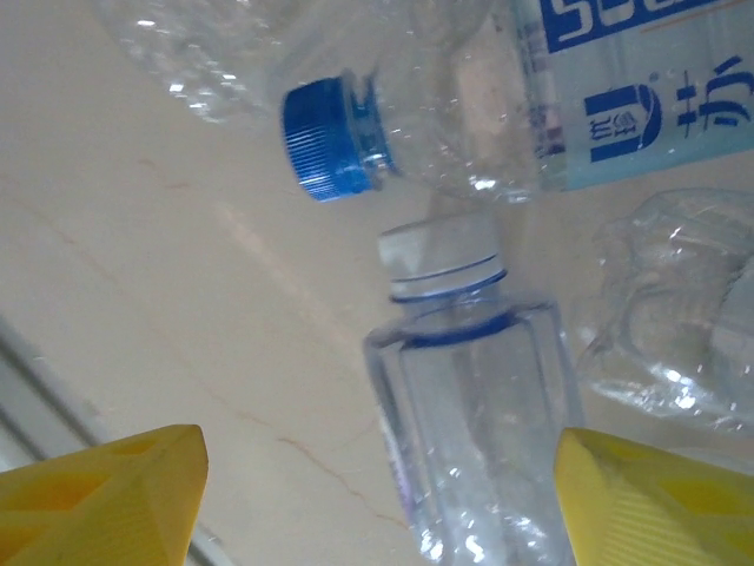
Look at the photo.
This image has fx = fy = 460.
* **the white cap at (449,254) offset from gripper (L/R) (inches):** 0.7 right
* **the white cap at (449,254) ahead of fingertips along the gripper's axis (inches):** 1.8
* **vertical error from the gripper's centerline to the white cap at (449,254), wrist view (inches):** 0.9 up
